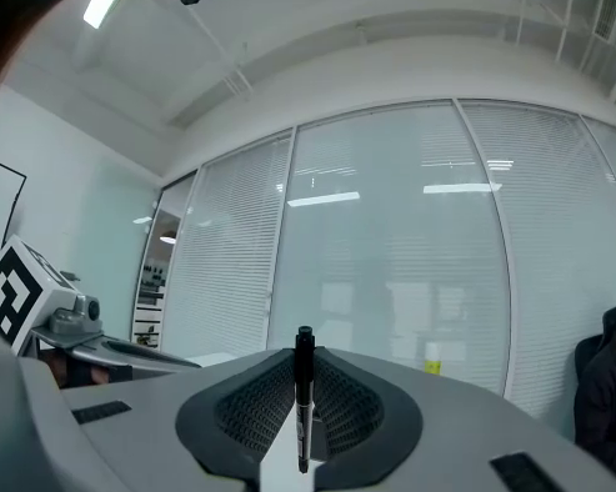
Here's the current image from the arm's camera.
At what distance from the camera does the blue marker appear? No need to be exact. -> Not found
